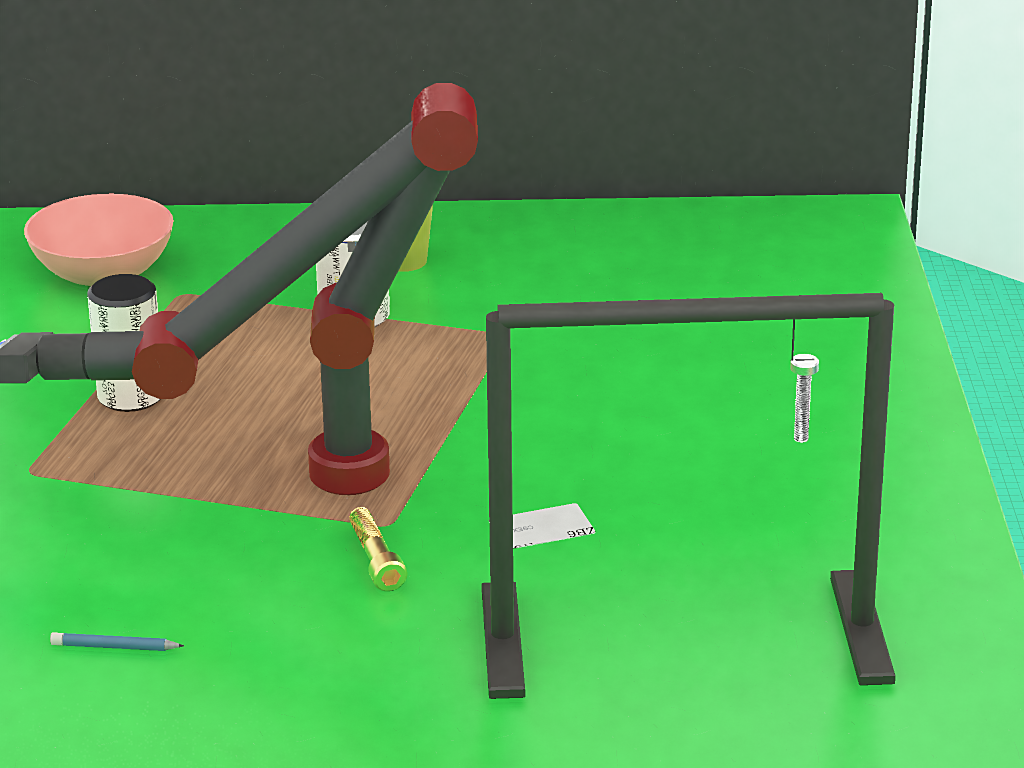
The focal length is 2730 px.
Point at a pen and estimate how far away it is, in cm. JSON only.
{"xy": [112, 641], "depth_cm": 231.1}
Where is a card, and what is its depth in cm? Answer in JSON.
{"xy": [549, 525], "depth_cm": 247.9}
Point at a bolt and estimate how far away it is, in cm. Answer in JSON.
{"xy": [804, 373], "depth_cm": 218.8}
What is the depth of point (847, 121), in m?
3.067
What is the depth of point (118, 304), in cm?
261.0
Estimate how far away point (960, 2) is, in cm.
471.9
